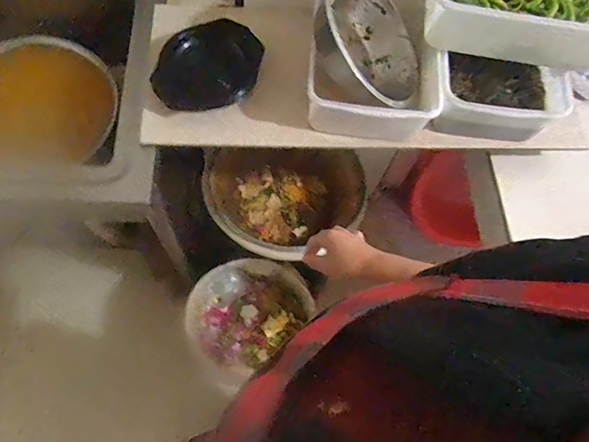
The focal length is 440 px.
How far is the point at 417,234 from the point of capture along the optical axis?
1587 mm

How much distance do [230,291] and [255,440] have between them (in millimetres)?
999

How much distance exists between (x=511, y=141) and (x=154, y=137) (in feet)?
2.05

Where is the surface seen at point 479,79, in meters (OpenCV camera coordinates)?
(0.324, -0.248, 0.788)

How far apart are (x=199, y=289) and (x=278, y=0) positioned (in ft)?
2.45

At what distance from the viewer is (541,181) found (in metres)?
0.90

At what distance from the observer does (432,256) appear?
1.60m

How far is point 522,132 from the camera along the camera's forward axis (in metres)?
0.76

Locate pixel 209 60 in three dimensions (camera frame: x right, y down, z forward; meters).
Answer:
(-0.152, -0.285, 0.766)

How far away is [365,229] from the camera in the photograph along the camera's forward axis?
1.65 metres

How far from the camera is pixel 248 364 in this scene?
3.905 feet

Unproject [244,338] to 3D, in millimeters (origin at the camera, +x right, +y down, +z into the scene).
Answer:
(-141, 330, 1216)

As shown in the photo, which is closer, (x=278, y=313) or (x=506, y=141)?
(x=506, y=141)

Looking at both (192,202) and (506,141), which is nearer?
(506,141)

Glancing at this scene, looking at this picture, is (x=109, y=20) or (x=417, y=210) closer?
(x=109, y=20)

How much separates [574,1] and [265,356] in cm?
102.6

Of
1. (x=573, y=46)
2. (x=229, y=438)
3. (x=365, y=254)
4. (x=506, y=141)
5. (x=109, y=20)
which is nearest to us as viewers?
(x=229, y=438)

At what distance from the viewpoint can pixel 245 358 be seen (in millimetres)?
1196

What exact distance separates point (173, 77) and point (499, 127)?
568 mm

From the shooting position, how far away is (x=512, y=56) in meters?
0.74

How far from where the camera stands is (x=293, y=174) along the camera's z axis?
1195 mm

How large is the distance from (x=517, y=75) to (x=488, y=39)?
102mm

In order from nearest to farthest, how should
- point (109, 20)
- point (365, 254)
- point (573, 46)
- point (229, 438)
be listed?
point (229, 438) → point (365, 254) → point (573, 46) → point (109, 20)
